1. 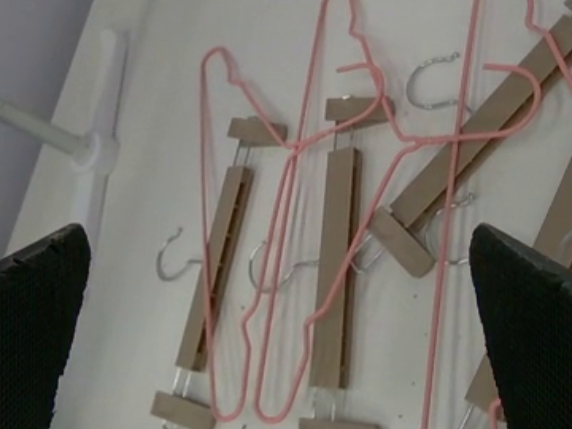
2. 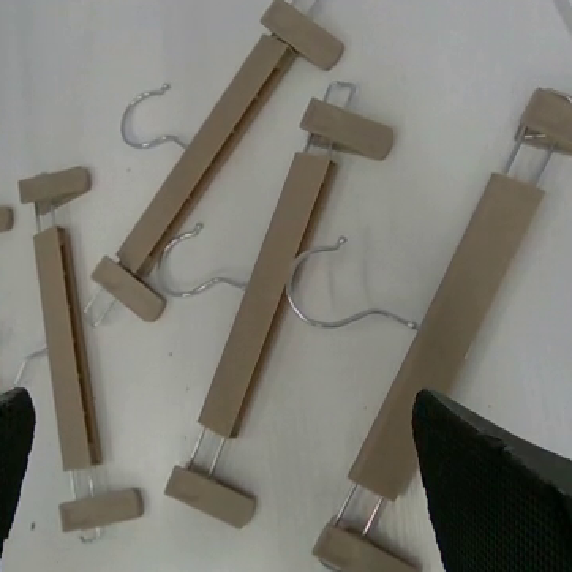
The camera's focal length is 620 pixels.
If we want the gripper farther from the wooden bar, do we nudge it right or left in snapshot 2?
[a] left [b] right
[a] left
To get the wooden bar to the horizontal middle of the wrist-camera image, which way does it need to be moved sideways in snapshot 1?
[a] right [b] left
[a] right
